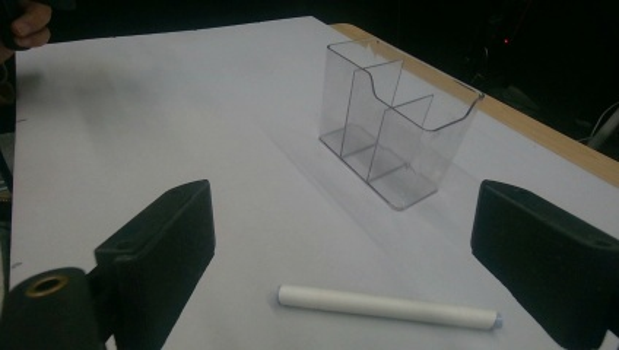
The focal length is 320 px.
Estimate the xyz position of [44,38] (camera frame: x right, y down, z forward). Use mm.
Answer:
(-285, -147, 340)

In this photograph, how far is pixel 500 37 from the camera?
6.382ft

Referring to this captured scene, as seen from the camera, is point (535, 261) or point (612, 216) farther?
point (612, 216)

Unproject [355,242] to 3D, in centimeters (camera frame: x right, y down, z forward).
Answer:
(3.7, 5.4, 25.2)

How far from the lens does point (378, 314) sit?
0.20 metres

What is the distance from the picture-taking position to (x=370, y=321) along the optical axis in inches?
8.11

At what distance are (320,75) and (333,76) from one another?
0.20 metres

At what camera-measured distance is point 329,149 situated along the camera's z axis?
343 millimetres

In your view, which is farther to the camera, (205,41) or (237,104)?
(205,41)

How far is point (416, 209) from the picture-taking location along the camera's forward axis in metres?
0.29

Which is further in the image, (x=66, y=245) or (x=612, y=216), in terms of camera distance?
(x=612, y=216)

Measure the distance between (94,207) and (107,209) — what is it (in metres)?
0.01

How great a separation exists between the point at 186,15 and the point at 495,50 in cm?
202.7

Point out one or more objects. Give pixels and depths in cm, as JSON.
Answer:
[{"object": "stick", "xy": [387, 306], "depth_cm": 20.3}]

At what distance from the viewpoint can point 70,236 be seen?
233mm

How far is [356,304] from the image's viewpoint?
0.20m

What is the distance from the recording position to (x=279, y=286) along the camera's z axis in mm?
218

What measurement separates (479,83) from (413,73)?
2071 mm
